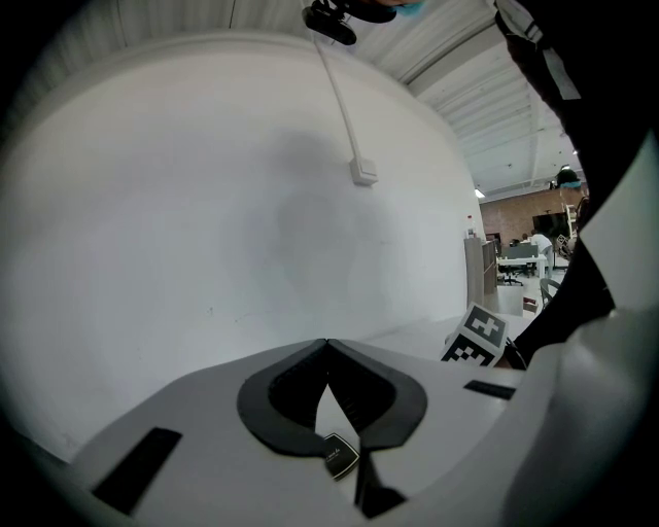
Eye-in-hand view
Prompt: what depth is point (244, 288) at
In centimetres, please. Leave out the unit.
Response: 35.5

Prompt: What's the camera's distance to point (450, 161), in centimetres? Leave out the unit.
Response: 101.7

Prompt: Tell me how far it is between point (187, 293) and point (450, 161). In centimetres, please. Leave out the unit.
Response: 186.4

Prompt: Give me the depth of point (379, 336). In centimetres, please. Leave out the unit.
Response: 54.1

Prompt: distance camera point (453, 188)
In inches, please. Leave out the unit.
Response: 37.5

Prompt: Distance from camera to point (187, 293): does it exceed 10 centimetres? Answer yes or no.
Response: Yes.

